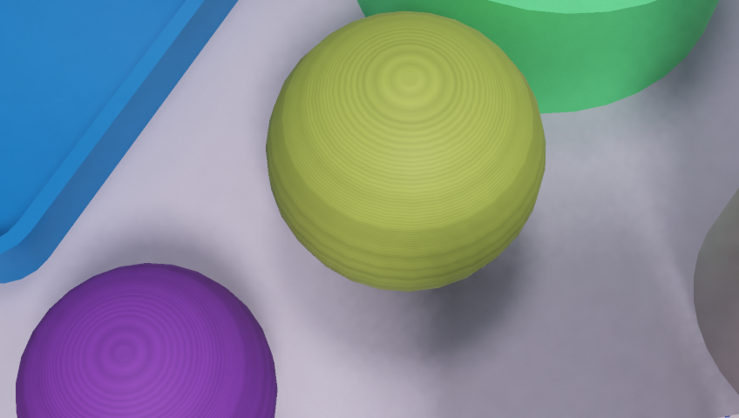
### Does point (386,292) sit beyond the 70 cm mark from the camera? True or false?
False.

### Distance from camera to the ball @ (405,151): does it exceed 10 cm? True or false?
True.

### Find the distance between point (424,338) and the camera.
27.8 cm.

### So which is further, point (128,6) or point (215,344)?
Point (128,6).

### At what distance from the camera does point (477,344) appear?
27.7 cm.

